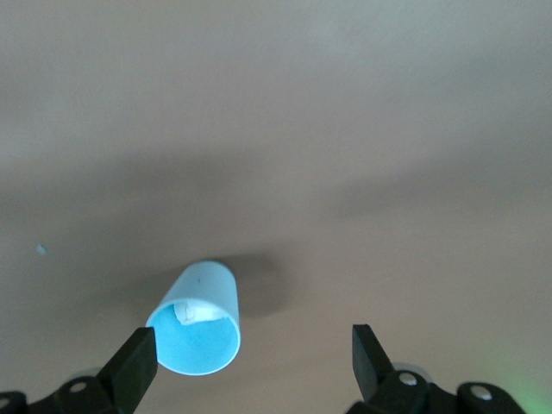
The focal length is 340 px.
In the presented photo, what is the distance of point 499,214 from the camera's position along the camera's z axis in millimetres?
334

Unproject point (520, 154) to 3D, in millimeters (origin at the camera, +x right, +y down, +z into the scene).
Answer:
(230, -51, 314)

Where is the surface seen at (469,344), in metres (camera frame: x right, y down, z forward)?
(0.226, 0.161, 0.390)

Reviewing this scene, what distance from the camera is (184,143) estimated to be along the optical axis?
0.302 m

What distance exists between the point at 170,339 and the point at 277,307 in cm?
11.9

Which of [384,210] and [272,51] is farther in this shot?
[384,210]

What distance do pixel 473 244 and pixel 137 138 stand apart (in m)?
0.348

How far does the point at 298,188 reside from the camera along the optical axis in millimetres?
319

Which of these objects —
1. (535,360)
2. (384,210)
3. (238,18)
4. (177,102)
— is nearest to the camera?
(238,18)

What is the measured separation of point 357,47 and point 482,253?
0.245 m

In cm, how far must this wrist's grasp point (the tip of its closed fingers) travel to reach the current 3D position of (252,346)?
23.9

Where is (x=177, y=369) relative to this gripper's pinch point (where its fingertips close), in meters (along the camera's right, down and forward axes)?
(-0.073, 0.075, 0.112)

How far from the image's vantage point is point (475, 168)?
31.7 centimetres

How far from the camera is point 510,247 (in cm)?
34.7

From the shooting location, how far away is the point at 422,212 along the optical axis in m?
0.331

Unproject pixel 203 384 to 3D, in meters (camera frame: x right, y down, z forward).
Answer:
(-0.089, 0.211, 0.397)

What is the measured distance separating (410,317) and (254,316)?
17.5 cm

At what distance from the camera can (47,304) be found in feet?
1.160

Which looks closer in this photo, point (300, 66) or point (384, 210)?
point (300, 66)

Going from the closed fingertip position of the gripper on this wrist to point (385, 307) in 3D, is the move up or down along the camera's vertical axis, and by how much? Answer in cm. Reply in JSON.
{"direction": "down", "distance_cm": 5.0}

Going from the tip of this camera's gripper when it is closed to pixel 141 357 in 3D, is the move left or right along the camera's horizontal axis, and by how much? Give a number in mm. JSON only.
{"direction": "left", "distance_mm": 44}

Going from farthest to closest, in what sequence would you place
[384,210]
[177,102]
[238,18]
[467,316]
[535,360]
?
1. [535,360]
2. [467,316]
3. [384,210]
4. [177,102]
5. [238,18]

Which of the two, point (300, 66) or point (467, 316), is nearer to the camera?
point (300, 66)

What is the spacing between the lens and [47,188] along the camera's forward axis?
1.021 feet

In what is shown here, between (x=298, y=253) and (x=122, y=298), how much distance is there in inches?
7.62

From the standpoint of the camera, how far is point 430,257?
0.349 metres

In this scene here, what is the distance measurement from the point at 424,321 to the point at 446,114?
0.227 metres
